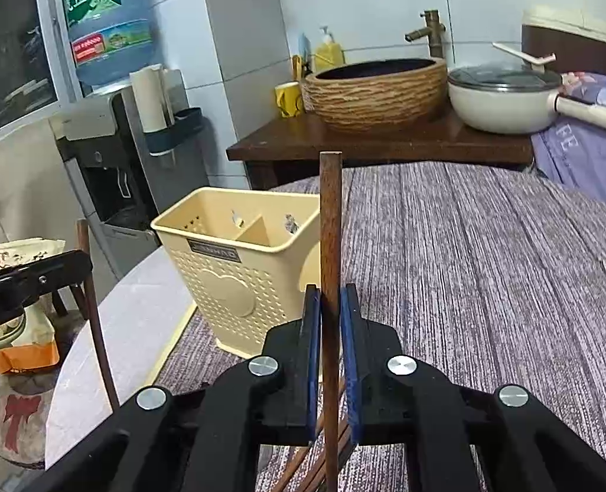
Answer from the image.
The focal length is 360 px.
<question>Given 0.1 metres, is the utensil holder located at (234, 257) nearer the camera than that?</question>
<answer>No.</answer>
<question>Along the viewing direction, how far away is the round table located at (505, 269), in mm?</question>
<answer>368</answer>
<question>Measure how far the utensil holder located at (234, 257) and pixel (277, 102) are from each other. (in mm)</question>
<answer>1045</answer>
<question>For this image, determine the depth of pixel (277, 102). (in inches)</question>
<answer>46.1</answer>
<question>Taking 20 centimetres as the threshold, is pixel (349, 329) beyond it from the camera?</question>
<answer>No.</answer>
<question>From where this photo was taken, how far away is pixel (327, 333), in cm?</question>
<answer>12.5</answer>
